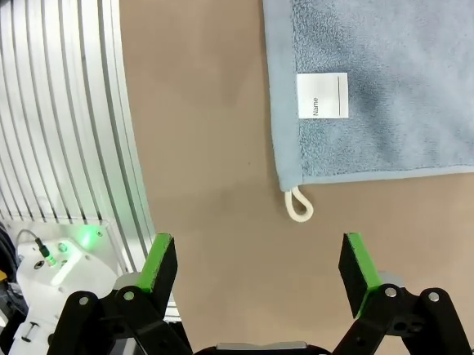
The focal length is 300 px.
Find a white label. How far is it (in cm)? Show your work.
Pixel: (322, 95)
Edges: (322, 73), (323, 118)
Apparent size = √((323 - 322)² + (118 - 73)²) = 45 px
Real size ≈ 3.1 cm
Distance from the camera = focal length · real size / apparent size = 300 · 3.1 / 45 = 20.7 cm
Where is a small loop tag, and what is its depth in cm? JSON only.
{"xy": [297, 206], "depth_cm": 23.3}
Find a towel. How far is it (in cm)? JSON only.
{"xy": [395, 60], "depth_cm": 18.4}
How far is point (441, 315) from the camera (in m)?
0.07
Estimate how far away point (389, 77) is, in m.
0.19
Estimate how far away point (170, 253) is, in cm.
12.4
